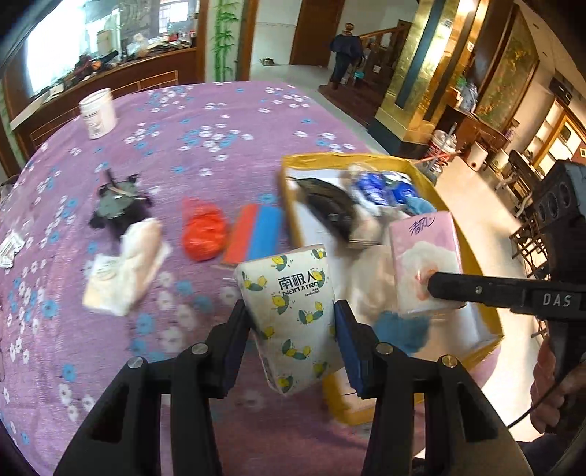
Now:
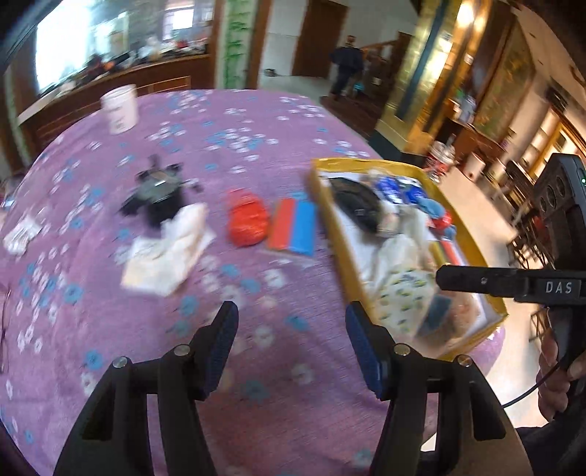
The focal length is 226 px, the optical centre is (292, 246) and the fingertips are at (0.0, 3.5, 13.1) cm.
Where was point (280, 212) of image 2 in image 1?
[240, 221]
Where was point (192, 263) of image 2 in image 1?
[148, 280]
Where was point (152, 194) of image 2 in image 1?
[109, 211]
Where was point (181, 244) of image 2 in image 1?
[129, 264]
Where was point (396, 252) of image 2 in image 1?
[372, 266]
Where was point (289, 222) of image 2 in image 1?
[249, 233]
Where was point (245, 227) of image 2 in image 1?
[198, 242]
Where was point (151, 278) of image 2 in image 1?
[106, 298]
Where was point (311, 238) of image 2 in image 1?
[272, 250]
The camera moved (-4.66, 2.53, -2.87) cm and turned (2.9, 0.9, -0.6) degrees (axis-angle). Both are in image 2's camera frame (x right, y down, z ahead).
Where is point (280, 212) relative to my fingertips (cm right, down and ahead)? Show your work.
Same point in image 1: (240, 221)
Lens distortion: small
Corrected for the turn = (240, 221) rotated by (-2.9, -0.9, 0.6) degrees = (237, 232)
Parallax in x = 237 - 280 = -43 px
Pixels from centre = 237 - 292 = -55 px
Depth = (focal length * move right - pixels from centre * move ahead) / parallax = (226 * (-4.66) - (-55) * (-2.87)) / (-43) = (-1053.16 - 157.85) / (-43) = -1211.01 / (-43) = 28.2 cm
Right of the camera = (x - centre x) * depth / focal length = (280 - 292) * 28.2 / 226 = -1.5 cm
Down from the camera = (y - centre y) * depth / focal length = (212 - 246) * 28.2 / 226 = -4.2 cm
From the fingertips = (right, down, depth) - fingertips = (-1.5, -4.2, 28.2) - (0.0, 3.5, 13.1) = (-1.5, -7.7, 15.1) cm
If I closed now, would that point be between the fingertips? no
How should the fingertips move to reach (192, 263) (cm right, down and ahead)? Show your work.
Same point in image 1: (148, 280)
Lens distortion: too large to triangulate
Estimated depth ≈ 21.3 cm
Right of the camera ≈ -10.2 cm
Down from the camera ≈ 1.8 cm
From the fingertips = (right, down, depth) - fingertips = (-10.2, 1.8, 21.3) - (0.0, 3.5, 13.1) = (-10.2, -1.7, 8.2) cm
If I closed now, would that point be between the fingertips? no
